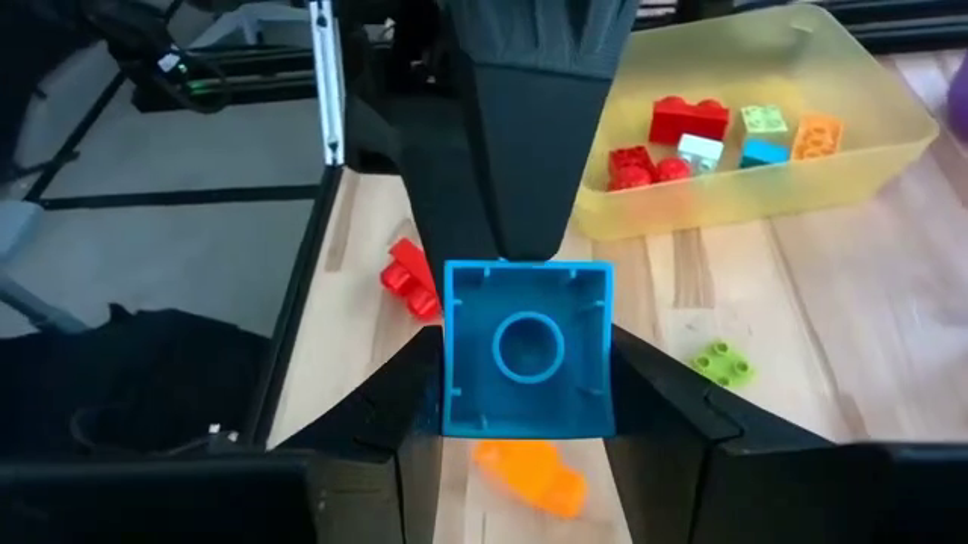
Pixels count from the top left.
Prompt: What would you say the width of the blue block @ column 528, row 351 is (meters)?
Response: Roughly 0.031 meters.

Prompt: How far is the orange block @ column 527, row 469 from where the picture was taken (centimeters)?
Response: Roughly 26.3 centimeters.

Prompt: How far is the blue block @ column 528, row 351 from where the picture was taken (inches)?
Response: Roughly 3.6 inches.

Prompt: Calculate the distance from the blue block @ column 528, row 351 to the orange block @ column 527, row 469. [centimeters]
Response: Roughly 19.4 centimeters.

